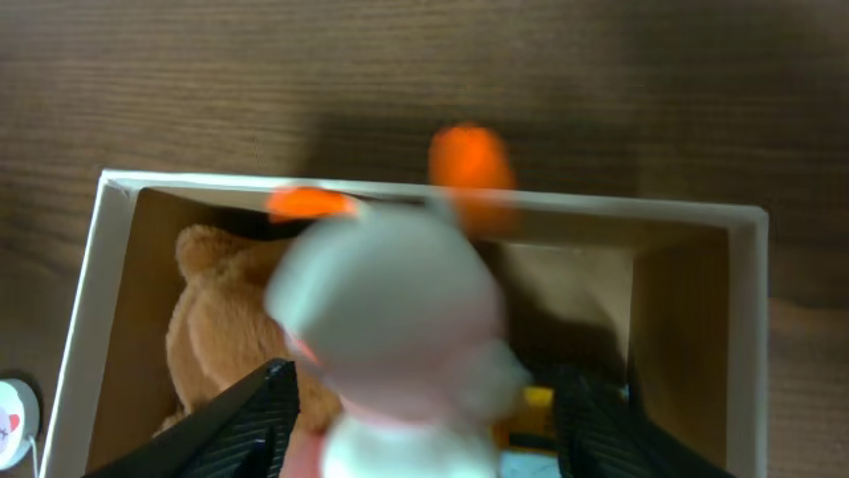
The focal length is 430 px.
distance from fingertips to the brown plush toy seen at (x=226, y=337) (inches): 3.2
